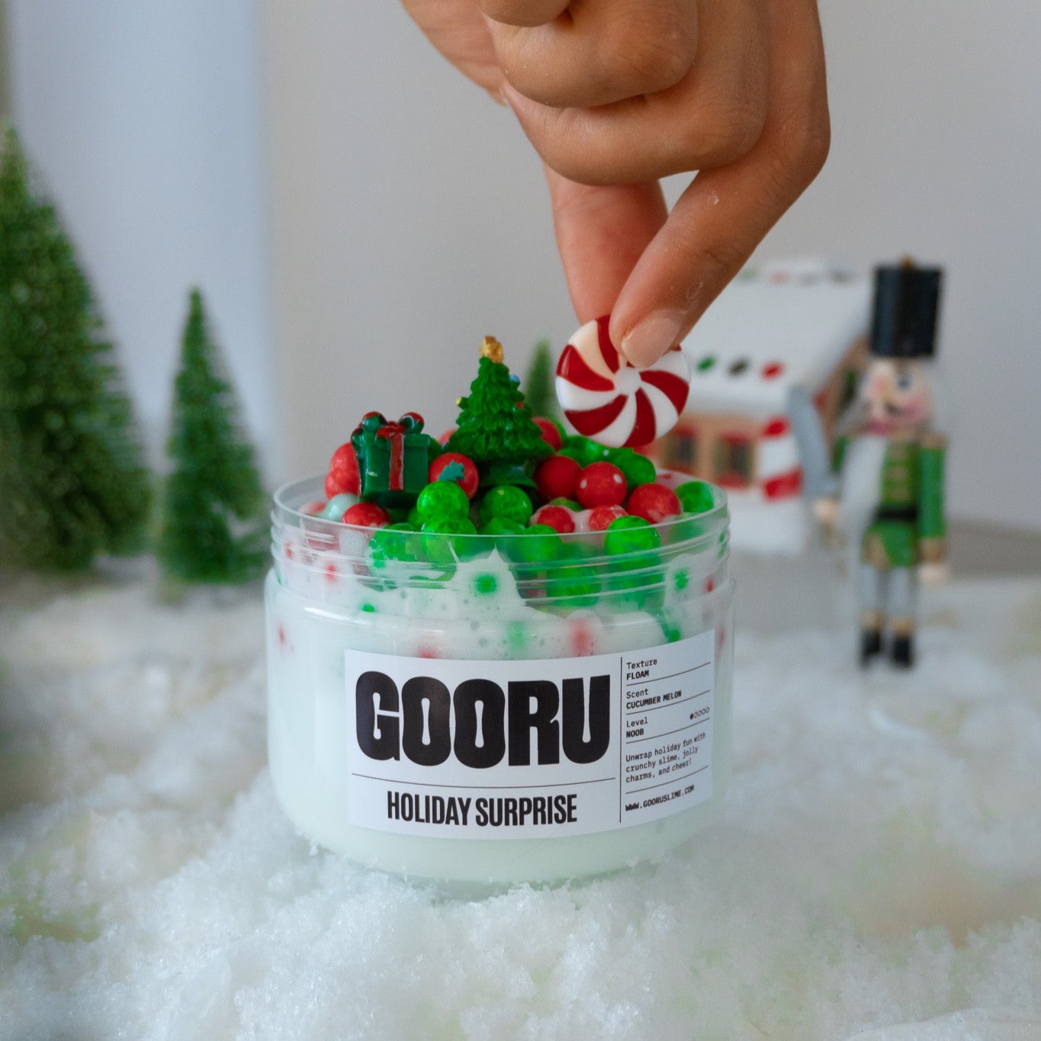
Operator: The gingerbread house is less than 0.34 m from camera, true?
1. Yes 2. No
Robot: 2
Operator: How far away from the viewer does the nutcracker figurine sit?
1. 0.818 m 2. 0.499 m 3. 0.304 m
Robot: 2
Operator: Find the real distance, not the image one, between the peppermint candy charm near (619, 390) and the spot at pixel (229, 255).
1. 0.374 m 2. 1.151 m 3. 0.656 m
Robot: 1
